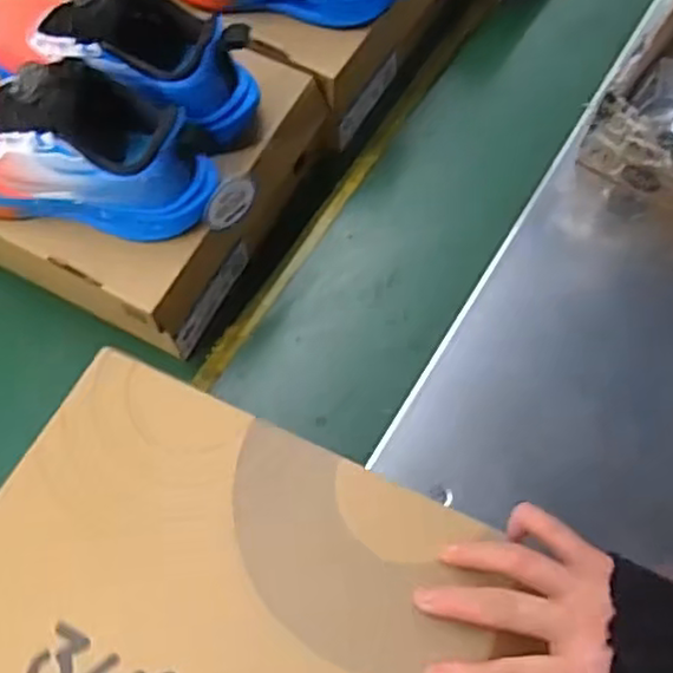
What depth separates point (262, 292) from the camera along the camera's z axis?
27.31 inches

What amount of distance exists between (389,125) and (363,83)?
59 millimetres

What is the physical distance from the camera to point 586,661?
0.39 metres

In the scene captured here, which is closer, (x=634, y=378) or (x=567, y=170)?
(x=634, y=378)

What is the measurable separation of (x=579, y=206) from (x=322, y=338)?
0.888 ft

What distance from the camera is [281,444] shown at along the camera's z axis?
0.49 metres

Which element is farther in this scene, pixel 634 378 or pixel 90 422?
pixel 634 378

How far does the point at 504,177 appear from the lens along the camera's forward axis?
27.52 inches

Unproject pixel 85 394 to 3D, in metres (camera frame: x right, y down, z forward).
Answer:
(-0.164, 0.038, 0.515)

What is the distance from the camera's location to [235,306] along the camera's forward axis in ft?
2.25

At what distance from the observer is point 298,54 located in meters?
0.64

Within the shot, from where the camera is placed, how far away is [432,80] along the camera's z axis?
0.78 metres

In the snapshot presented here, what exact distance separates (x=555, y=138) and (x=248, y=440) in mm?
414

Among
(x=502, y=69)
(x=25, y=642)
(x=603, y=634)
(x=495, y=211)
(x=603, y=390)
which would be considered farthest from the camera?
(x=502, y=69)

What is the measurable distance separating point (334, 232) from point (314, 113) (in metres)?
0.11

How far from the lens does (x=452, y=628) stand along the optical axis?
423 millimetres

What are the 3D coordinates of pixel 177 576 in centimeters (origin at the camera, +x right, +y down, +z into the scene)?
(-9.0, 13.5, 45.3)

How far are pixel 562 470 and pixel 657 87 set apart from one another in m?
0.35

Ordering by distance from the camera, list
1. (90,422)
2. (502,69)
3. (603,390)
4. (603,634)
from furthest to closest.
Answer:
(502,69)
(603,390)
(90,422)
(603,634)

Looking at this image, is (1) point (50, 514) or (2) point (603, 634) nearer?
(2) point (603, 634)

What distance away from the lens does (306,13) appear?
0.64m

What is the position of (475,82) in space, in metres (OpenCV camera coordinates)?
(0.138, -0.253, 0.769)

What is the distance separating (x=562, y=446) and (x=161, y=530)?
0.30 meters
